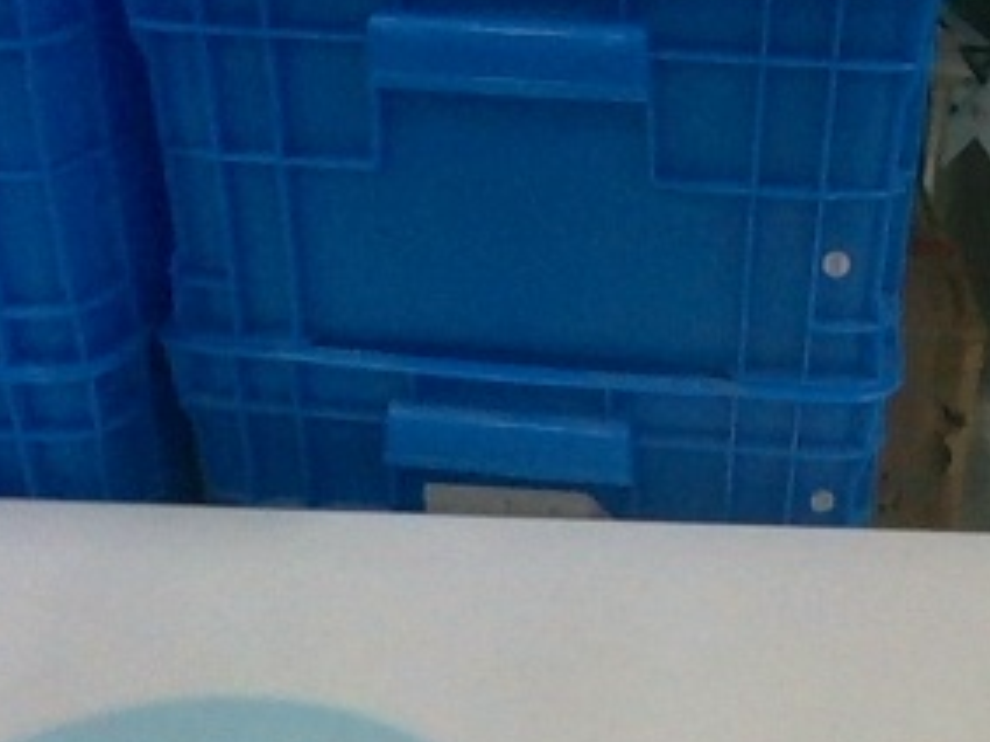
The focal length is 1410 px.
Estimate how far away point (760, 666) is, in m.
0.498
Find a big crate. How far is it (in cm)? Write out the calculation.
Pixel: (372, 432)
Opposite edges: (189, 419), (874, 456)
Size in pixels = sqrt((874 - 189)**2 + (456 - 419)**2) = 686 px
True size ~ 29.9 cm
Distance from the camera = focal length * true size / size in pixels = 1410 * 29.9 / 686 = 61.5 cm
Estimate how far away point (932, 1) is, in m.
0.508
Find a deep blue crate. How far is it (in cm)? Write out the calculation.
Pixel: (536, 162)
Opposite edges: (164, 137), (911, 185)
Size in pixels = sqrt((911 - 164)**2 + (185 - 137)**2) = 749 px
True size ~ 29.6 cm
Distance from the camera = focal length * true size / size in pixels = 1410 * 29.6 / 749 = 55.7 cm
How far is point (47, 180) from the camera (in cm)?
53.1
